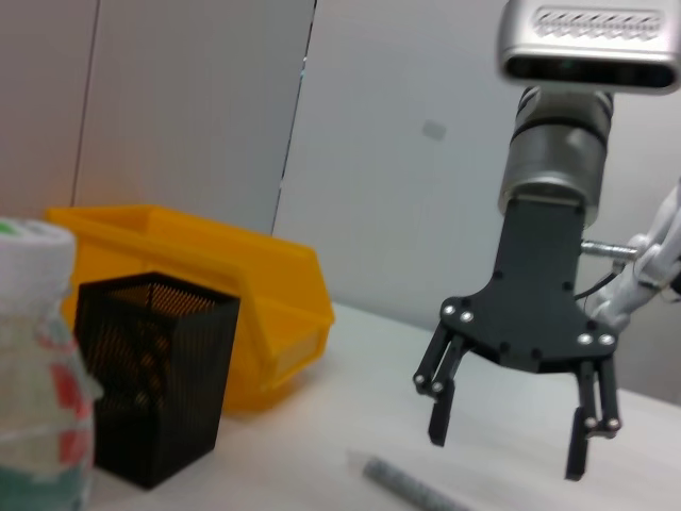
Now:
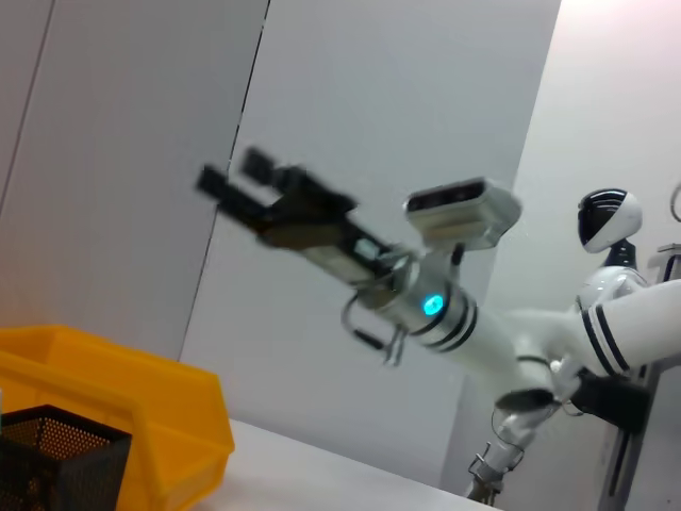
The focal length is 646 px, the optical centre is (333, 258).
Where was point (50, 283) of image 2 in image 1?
[143, 160]
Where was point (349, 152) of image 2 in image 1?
[441, 12]
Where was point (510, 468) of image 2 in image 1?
hidden
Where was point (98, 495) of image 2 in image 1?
[212, 354]
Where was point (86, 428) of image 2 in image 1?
[195, 292]
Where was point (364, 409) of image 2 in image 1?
[458, 288]
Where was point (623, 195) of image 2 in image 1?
out of view
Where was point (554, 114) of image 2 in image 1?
out of view
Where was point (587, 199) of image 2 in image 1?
out of view
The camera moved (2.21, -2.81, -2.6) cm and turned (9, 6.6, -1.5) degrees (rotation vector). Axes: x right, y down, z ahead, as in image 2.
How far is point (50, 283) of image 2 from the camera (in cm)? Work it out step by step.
Same point in image 1: (143, 160)
Lens distortion: small
Without the rotation = (143, 160) rotated by (-9, -6.6, 1.5) degrees = (63, 254)
Shift in y = 254 − 283 = -29 px
Pixels from centre = 254 − 258 = -4 px
Depth = (focal length × move down − pixels from centre × move ahead) ÷ shift = (646 × (-2.81) − (-4) × (-2.6)) ÷ (-29) = (-1815.26 − 10.4) ÷ (-29) = -1825.66 ÷ (-29) = 63.0 cm
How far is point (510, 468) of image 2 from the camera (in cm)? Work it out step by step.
Same point in image 1: hidden, so can't triangulate
Depth by eye ≈ 203.7 cm
